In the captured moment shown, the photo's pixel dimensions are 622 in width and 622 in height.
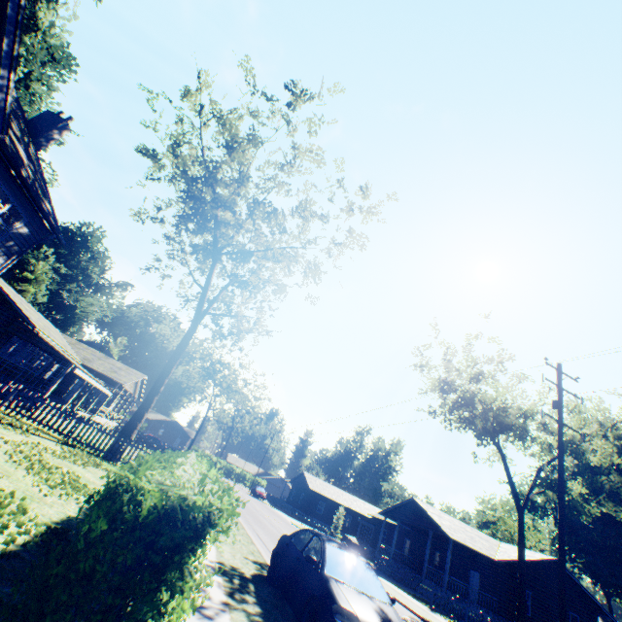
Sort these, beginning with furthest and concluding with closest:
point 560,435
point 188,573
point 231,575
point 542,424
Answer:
point 542,424, point 560,435, point 231,575, point 188,573

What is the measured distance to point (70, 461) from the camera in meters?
11.2

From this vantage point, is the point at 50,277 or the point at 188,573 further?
the point at 50,277

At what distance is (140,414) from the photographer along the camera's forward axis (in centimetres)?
1706

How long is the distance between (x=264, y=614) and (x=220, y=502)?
5015 millimetres

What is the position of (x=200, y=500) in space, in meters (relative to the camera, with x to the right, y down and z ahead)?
(-0.90, 1.55, 2.55)

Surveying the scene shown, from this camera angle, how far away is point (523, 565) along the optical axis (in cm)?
1922

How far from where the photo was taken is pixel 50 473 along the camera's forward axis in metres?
8.40

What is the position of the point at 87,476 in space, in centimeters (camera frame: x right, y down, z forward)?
(-743, 552, 1036)

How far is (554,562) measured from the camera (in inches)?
1065

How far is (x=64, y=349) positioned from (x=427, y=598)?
35.0 metres

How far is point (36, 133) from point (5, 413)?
13.1 metres

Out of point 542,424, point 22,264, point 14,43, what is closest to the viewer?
point 14,43

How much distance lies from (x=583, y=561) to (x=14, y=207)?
56498mm

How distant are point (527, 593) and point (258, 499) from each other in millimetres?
34986

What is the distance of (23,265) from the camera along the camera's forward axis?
161 ft

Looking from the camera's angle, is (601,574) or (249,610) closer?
(249,610)

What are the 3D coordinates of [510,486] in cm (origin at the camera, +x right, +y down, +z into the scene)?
(1427, 1253, 2222)

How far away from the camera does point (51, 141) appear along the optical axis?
1490 cm

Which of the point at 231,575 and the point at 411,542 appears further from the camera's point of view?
the point at 411,542

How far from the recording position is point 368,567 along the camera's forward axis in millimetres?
7133

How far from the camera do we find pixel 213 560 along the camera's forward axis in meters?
7.67

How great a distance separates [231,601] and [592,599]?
3776 centimetres
